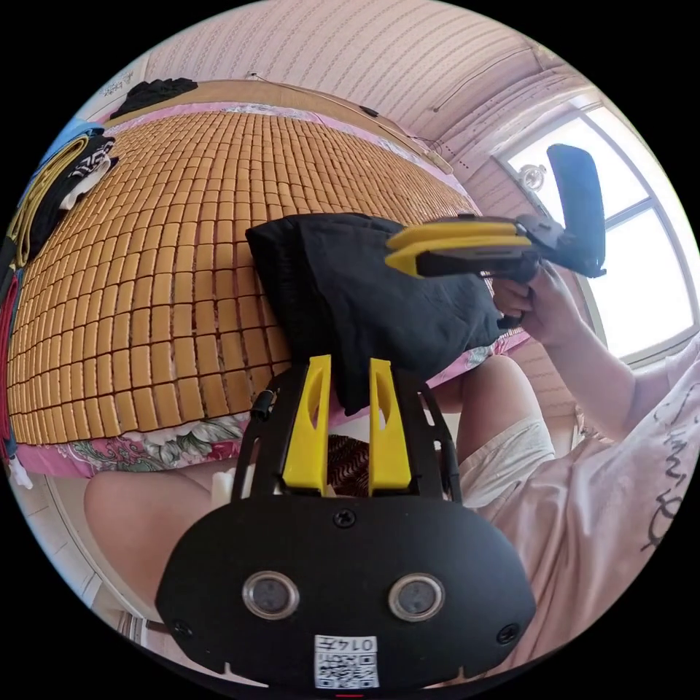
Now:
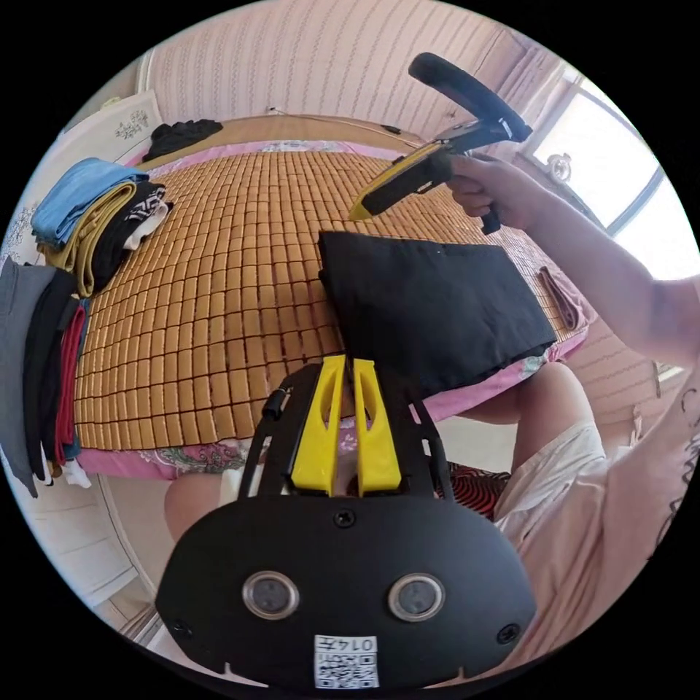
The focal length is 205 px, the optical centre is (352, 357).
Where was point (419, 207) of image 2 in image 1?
[378, 184]
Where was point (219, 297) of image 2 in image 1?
[134, 258]
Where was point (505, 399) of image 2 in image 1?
[448, 389]
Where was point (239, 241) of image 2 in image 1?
[170, 197]
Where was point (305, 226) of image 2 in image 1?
[246, 184]
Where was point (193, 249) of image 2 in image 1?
[122, 206]
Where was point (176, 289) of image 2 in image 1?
[94, 251]
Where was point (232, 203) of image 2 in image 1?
[176, 158]
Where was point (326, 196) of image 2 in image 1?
[278, 158]
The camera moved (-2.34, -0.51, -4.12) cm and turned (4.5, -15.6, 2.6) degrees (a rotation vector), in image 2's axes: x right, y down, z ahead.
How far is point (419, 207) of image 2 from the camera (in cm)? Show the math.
In image 1: (378, 184)
Lens distortion: too large to triangulate
Estimated depth ≈ 47.3 cm
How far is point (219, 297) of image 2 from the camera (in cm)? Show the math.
In image 1: (134, 258)
Lens distortion: too large to triangulate
Estimated depth ≈ 25.5 cm
